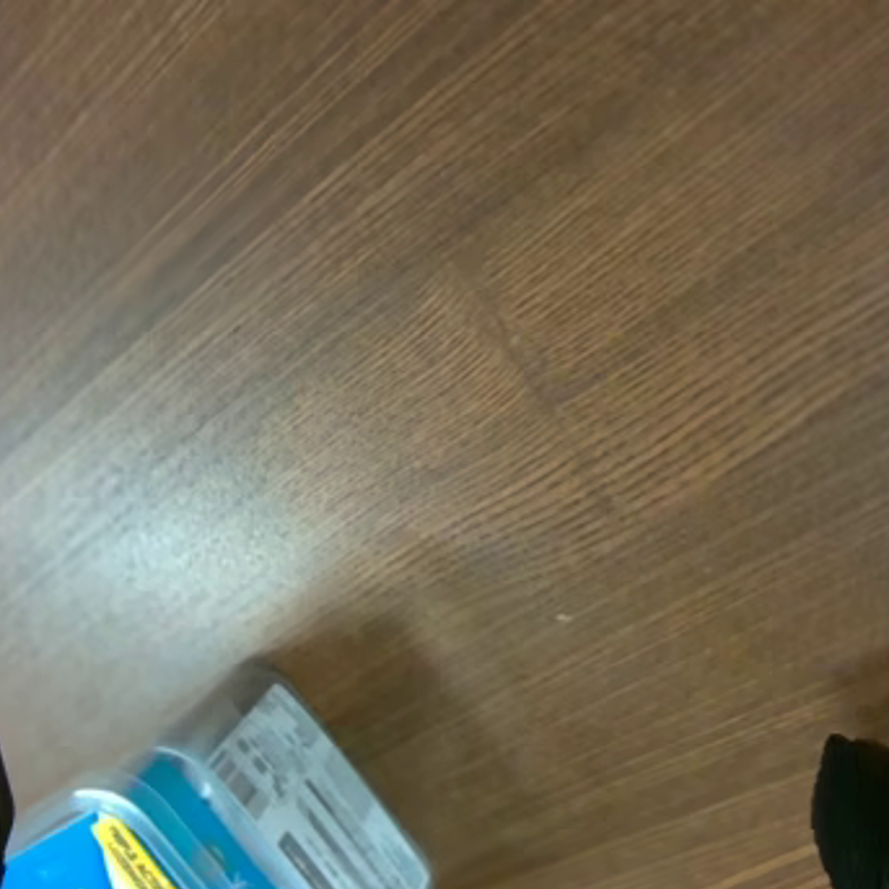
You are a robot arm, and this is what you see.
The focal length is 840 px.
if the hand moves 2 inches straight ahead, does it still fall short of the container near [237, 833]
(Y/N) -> Y
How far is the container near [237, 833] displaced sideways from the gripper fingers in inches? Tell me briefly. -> From here, 2.3 inches to the left.
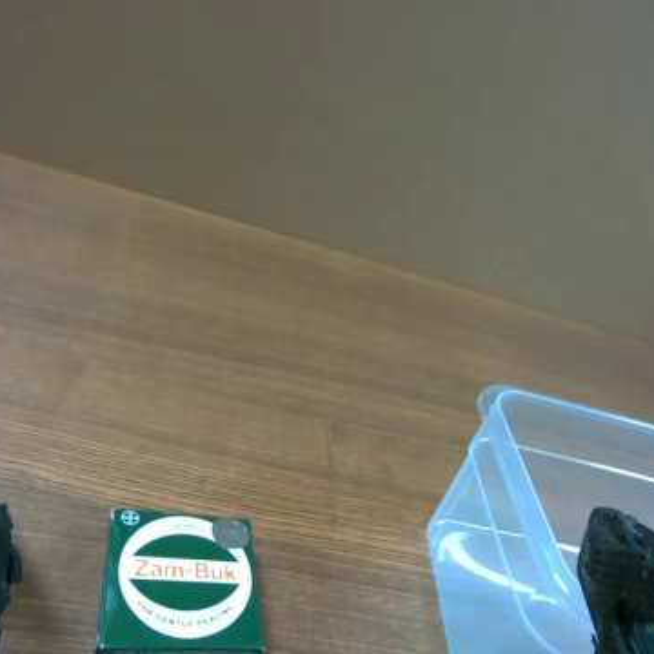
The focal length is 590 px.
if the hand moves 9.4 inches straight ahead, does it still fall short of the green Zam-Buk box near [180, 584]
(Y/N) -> N
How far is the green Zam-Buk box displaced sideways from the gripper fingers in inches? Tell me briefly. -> From here, 1.9 inches to the left.
